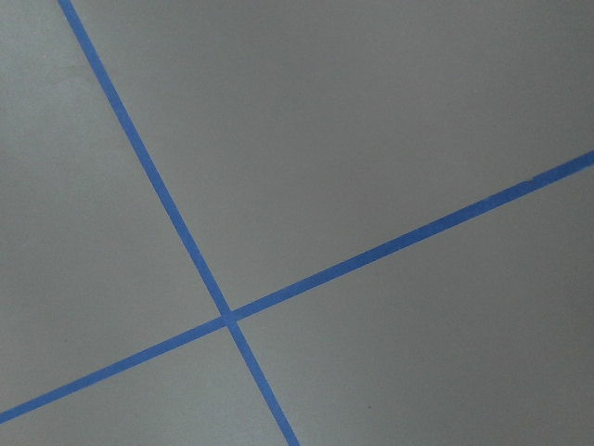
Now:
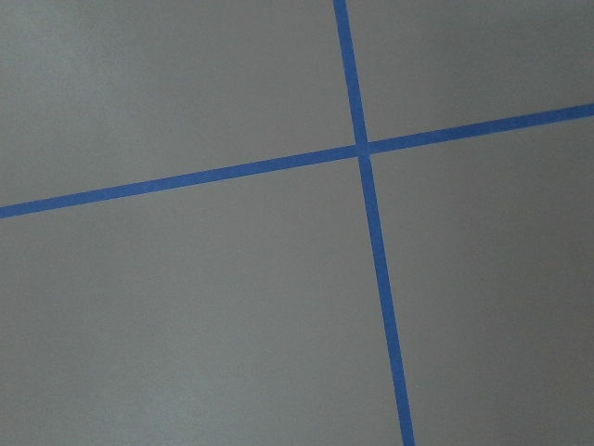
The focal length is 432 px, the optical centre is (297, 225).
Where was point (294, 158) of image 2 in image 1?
[175, 337]
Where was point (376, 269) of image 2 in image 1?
[277, 414]
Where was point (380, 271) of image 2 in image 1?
[281, 415]
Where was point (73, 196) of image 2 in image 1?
[14, 408]
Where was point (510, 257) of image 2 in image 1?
[391, 378]
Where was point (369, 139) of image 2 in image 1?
[232, 308]
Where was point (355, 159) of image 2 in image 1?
[225, 328]
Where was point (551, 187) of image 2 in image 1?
[410, 307]
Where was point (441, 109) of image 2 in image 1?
[287, 263]
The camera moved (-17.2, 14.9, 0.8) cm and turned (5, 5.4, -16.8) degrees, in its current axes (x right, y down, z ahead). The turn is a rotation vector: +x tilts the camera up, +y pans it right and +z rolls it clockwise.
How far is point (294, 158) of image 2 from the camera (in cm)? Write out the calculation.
Same point in image 1: (175, 337)
Lens distortion: small
With the camera's turn undone = (175, 337) rotated by (-5, -5.4, 16.8) degrees = (92, 333)
Parallax in x = 92 - 294 = -202 px
Pixels from centre = 92 - 297 = -205 px
Depth = (focal length · move right - pixels from centre · move ahead) / parallax = (432 · (-17.2) - (-205) · 0.8) / (-202) = (-7430.4 - (-164)) / (-202) = -7266.4 / (-202) = 36.0 cm
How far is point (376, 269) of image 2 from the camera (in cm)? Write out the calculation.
Same point in image 1: (277, 414)
Lens distortion: small
With the camera's turn undone = (277, 414) rotated by (-5, -5.4, 16.8) degrees = (172, 443)
Parallax in x = 172 - 376 = -204 px
Pixels from centre = 172 - 297 = -125 px
Depth = (focal length · move right - pixels from centre · move ahead) / parallax = (432 · (-17.2) - (-125) · 0.8) / (-204) = (-7430.4 - (-100)) / (-204) = -7330.4 / (-204) = 35.9 cm
